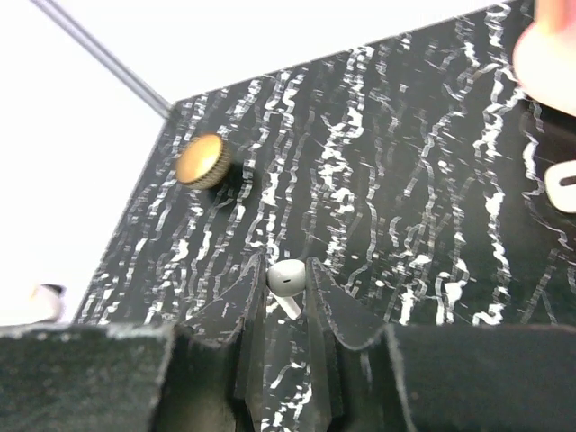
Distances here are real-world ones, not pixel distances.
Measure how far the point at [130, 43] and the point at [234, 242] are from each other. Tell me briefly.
It's about 527mm.
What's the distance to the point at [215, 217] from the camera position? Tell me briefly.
The point at [215, 217] sits about 616mm away.
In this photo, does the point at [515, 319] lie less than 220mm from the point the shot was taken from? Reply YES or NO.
NO.
